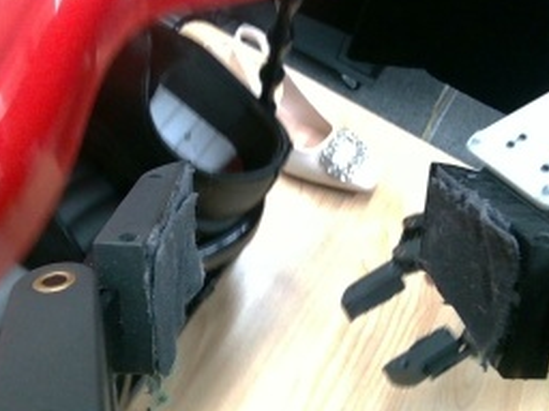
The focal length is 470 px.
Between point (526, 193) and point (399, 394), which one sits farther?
point (399, 394)

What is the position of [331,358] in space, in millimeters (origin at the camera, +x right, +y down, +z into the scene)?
(48, 131, 403)

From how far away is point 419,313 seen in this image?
1.454 ft

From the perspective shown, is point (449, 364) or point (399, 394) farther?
point (399, 394)

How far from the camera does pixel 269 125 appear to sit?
0.288 m

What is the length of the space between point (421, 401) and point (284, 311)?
13.6cm

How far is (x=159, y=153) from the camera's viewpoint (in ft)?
0.818

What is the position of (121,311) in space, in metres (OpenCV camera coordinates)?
(-0.026, 0.018, 0.077)

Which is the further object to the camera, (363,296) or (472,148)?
(363,296)

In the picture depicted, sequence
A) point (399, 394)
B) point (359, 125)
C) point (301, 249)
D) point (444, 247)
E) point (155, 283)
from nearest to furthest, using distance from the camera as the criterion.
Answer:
point (155, 283) < point (444, 247) < point (399, 394) < point (301, 249) < point (359, 125)

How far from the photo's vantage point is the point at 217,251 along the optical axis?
1.030ft

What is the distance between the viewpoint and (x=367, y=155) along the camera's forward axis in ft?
1.612

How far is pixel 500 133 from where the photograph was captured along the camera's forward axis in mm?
232

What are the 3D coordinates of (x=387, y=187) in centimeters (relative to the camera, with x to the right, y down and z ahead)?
(12.5, -2.1, 52.1)

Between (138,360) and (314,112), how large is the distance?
0.460m

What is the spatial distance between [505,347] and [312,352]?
338mm

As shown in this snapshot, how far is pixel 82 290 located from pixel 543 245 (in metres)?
0.070

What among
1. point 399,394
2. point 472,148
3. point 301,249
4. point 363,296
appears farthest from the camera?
point 301,249

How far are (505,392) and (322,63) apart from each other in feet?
4.493

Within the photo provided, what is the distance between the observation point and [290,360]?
1.296ft

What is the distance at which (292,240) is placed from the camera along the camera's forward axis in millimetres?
459

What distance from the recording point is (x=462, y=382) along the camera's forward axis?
41.4 cm
